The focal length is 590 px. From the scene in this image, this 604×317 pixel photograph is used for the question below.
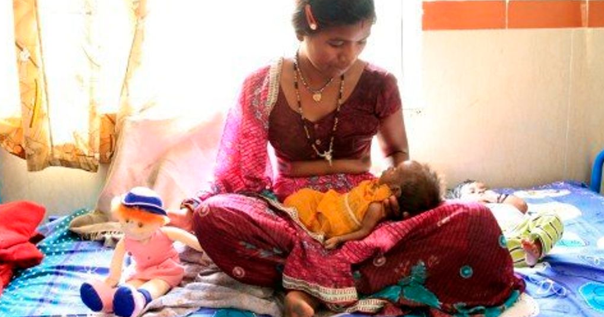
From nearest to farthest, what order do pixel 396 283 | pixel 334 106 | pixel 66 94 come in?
pixel 396 283, pixel 334 106, pixel 66 94

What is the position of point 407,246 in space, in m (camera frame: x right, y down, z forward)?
(0.26, 0.21, 1.44)

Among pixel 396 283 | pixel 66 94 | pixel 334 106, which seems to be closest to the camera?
pixel 396 283

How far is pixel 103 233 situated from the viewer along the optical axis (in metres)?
1.95

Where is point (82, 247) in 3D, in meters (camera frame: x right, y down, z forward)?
(-0.71, 0.29, 1.88)

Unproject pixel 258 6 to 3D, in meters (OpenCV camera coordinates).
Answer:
(-0.16, -0.56, 2.13)

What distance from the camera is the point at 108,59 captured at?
2.07 metres

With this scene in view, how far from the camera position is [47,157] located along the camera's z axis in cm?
209

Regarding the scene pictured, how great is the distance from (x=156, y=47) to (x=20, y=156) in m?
0.65

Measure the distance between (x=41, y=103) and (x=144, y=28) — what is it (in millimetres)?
457

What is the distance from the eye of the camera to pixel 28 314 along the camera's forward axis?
145 centimetres

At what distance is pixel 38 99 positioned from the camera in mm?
2042

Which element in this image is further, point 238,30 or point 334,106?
point 238,30

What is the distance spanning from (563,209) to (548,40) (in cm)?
68

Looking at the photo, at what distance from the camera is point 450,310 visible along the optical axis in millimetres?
1392

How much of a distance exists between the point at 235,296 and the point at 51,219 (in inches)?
43.4

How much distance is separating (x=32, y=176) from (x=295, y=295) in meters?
1.37

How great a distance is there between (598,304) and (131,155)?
1.50m

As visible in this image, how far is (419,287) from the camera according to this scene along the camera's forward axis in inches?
56.4

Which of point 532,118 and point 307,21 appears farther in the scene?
point 532,118

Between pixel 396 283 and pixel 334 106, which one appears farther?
pixel 334 106

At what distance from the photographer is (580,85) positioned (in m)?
2.35

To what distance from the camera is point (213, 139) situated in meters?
2.10
